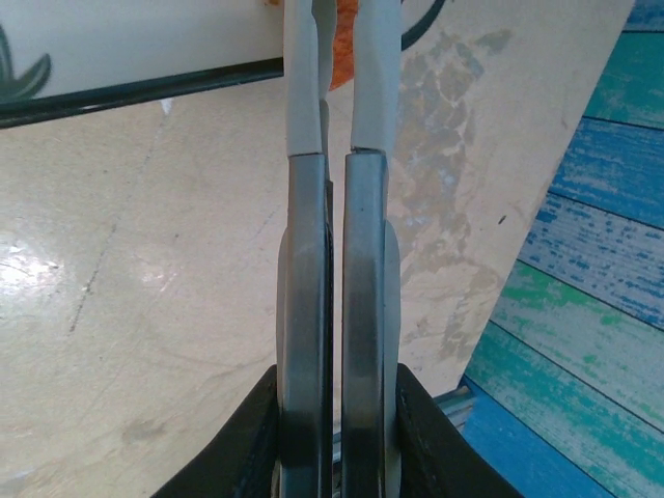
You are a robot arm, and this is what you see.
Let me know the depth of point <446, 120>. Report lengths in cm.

25.2 centimeters

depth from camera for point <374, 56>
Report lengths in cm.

7.8 centimeters

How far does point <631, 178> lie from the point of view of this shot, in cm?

37.3 centimeters

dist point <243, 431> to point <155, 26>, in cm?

14.0 centimeters

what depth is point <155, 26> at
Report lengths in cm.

14.1 centimeters

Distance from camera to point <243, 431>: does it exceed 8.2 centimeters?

No

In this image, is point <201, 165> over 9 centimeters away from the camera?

Yes

